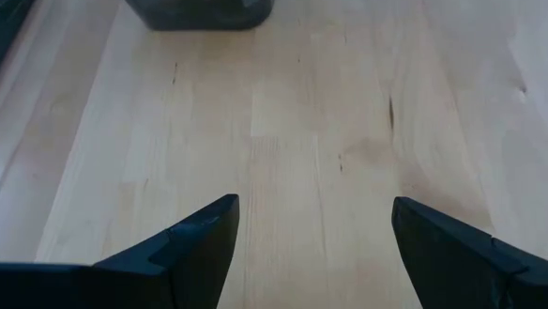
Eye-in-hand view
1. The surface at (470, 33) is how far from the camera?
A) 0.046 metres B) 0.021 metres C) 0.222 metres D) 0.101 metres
C) 0.222 metres
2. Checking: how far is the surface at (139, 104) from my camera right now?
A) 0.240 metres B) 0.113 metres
A) 0.240 metres
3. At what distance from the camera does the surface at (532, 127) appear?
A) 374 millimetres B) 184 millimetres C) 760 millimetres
B) 184 millimetres
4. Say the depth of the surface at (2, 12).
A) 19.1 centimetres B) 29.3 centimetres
B) 29.3 centimetres
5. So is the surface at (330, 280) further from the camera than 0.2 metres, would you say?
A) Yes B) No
B) No
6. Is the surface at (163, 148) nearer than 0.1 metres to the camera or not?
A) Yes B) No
B) No
